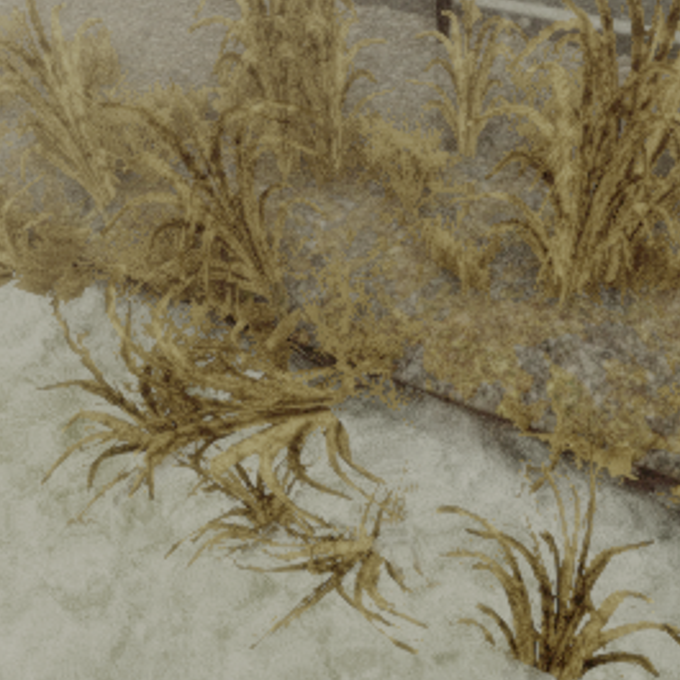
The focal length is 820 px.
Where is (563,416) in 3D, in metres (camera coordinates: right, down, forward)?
(1.08, 0.33, 4.10)

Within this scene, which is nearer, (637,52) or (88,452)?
(637,52)

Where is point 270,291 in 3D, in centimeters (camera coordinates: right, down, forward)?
(-38, -31, 465)

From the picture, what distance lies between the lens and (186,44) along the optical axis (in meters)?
6.35

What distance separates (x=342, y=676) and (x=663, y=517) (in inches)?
62.8

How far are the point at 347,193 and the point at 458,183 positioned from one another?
2.29ft

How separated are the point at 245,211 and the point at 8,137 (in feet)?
8.39

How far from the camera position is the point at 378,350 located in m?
4.22

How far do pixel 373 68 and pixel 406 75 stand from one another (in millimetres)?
280

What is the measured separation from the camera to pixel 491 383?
422cm

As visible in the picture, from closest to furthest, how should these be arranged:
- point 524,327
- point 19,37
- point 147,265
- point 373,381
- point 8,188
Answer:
point 373,381, point 524,327, point 147,265, point 8,188, point 19,37

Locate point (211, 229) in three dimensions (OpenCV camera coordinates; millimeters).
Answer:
(-550, -502, 3553)

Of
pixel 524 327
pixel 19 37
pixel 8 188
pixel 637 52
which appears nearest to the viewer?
pixel 637 52

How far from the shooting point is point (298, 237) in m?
4.81

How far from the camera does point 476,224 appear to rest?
188 inches

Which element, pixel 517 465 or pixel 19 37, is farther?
pixel 19 37

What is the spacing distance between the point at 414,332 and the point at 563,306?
80cm

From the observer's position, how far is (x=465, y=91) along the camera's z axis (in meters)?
4.52

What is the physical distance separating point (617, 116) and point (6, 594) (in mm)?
3696

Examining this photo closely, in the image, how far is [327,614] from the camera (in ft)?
13.9

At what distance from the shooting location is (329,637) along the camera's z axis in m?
4.18

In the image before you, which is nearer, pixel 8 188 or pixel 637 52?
pixel 637 52

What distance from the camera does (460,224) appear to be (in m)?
4.79
